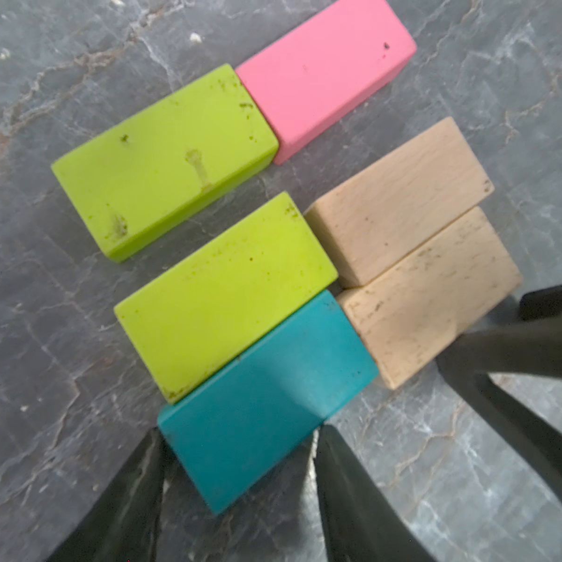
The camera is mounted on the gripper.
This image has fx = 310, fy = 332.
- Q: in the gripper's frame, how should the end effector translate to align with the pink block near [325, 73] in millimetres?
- right by 28 mm, up by 96 mm
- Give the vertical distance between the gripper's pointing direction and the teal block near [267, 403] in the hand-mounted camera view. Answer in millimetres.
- up by 18 mm
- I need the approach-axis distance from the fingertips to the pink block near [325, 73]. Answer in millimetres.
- approximately 56 mm
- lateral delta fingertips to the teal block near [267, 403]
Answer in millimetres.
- right by 8 mm
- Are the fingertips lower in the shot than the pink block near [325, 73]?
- yes
